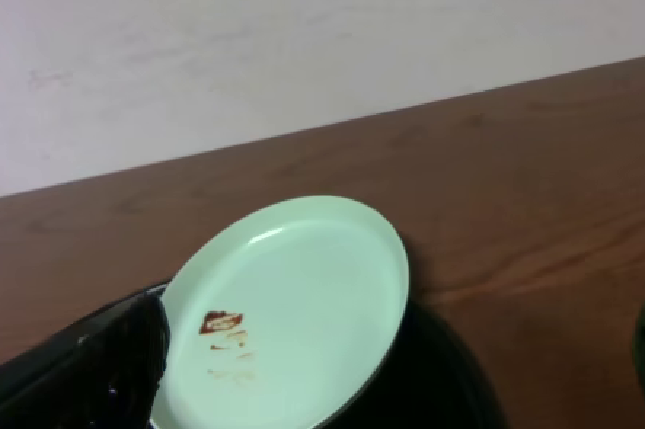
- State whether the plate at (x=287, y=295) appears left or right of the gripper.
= left
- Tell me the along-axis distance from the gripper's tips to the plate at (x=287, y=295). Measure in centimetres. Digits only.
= 18.4
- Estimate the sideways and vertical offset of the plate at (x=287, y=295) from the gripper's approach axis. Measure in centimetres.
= left by 7.4; down by 14.4
